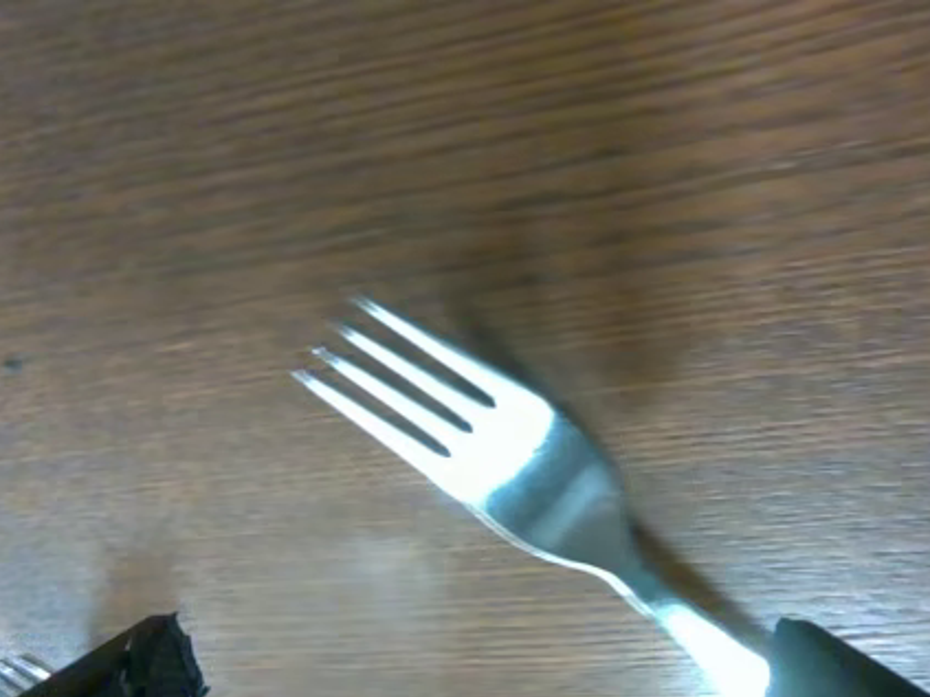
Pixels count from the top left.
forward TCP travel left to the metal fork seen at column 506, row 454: 0.05 m
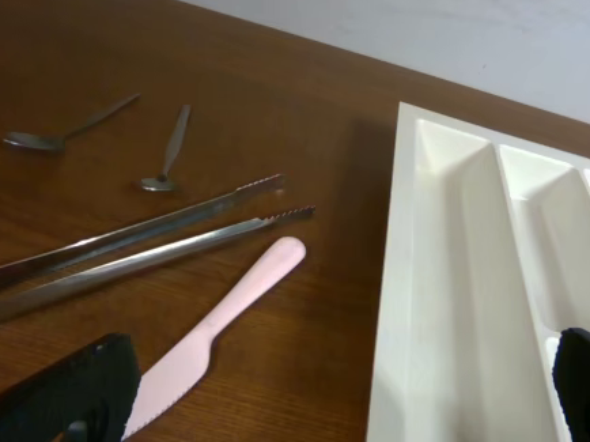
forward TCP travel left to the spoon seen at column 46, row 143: 0.24 m
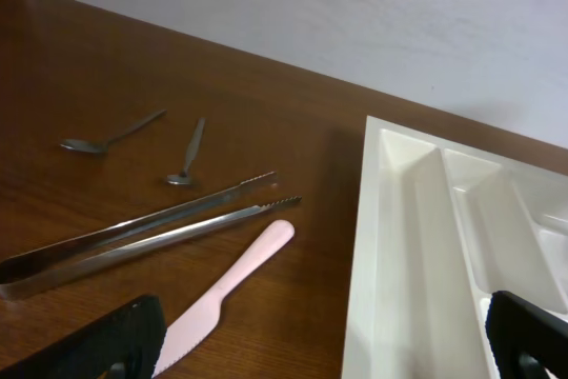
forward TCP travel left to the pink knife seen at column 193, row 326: 0.09 m
